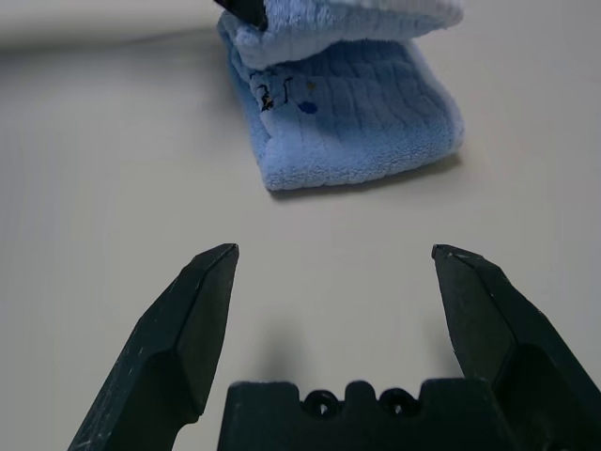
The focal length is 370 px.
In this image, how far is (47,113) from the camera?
0.247 meters

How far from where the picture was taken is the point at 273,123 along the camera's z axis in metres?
0.211

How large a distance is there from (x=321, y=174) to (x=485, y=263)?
0.120 metres

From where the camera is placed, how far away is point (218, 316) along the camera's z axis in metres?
0.103

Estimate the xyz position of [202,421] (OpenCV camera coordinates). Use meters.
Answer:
(-0.036, 0.075, 0.142)

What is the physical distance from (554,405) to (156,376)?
0.077 metres

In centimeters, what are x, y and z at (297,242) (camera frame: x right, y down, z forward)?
(0.1, 0.8, 19.1)

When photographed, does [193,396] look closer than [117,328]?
Yes

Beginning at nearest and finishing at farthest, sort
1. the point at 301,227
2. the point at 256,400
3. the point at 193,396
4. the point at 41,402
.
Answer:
1. the point at 256,400
2. the point at 193,396
3. the point at 41,402
4. the point at 301,227

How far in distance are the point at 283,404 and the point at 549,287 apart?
0.172 meters

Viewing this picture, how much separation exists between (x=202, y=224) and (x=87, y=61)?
192 mm

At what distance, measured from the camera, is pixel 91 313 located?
0.165 m

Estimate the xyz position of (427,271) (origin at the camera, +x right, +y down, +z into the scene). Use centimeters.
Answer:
(6.5, 2.2, 18.3)

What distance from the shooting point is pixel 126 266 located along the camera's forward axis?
18.0 centimetres

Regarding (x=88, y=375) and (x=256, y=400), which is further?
(x=88, y=375)

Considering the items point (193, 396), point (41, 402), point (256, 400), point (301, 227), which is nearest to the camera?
point (256, 400)

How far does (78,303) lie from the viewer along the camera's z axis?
0.168m

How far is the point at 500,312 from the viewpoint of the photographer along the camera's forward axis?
8.2 centimetres

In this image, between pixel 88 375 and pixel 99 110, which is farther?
pixel 99 110

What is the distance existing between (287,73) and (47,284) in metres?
0.174

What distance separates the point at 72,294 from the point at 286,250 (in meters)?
0.102

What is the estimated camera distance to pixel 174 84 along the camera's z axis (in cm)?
27.0

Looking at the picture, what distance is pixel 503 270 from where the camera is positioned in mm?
184
